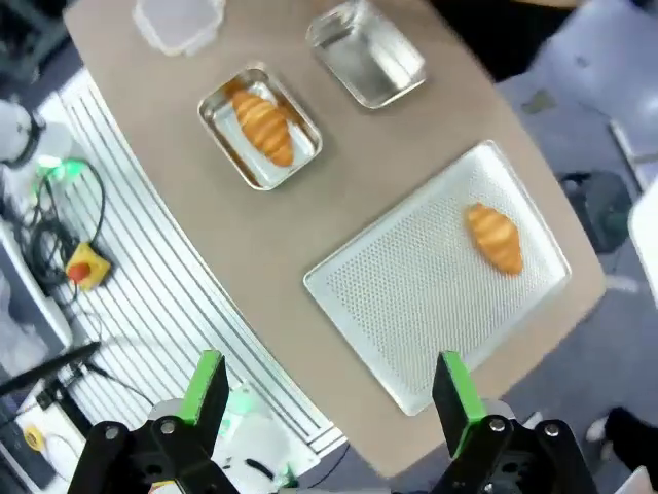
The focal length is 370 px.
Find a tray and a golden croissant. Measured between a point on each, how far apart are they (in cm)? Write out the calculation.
Tray: at (407, 290), depth ≈ 59.7 cm
Golden croissant: at (263, 124), depth ≈ 53.4 cm
Offset across the image ≈ 34.2 cm
Depth offset = 59.7 - 53.4 = 6.3 cm
Total distance = sqrt(offset across the image^2 + depth offset^2) = sqrt(34.2^2 + 6.3^2) = 34.8 cm
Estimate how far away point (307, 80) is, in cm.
57.8
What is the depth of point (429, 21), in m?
0.581
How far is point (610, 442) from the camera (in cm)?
151.9
